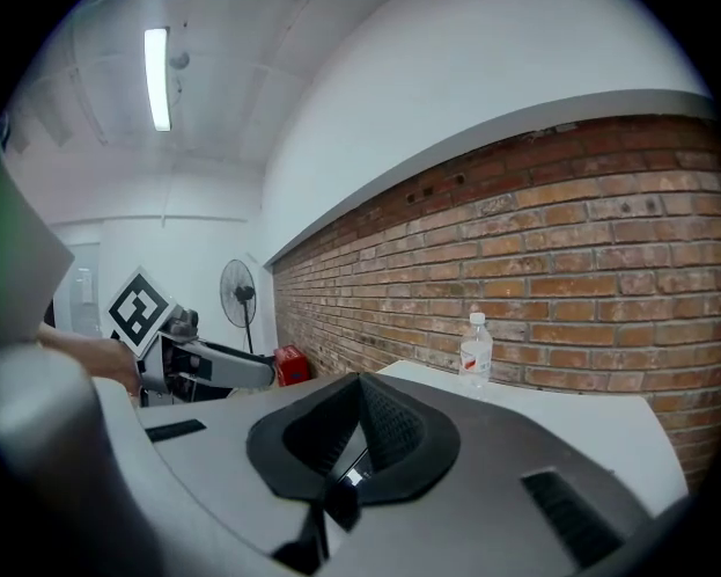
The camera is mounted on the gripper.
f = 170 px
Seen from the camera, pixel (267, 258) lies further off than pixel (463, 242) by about 59.5 inches.
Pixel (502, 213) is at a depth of 15.2 inches.
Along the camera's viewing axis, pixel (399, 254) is 26.7 inches out.
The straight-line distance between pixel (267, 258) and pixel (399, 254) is 73.4 inches.
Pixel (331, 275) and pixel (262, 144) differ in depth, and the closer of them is pixel (331, 275).
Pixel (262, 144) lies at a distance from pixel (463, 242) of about 123.0 inches.
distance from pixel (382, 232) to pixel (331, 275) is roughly 18.8 inches
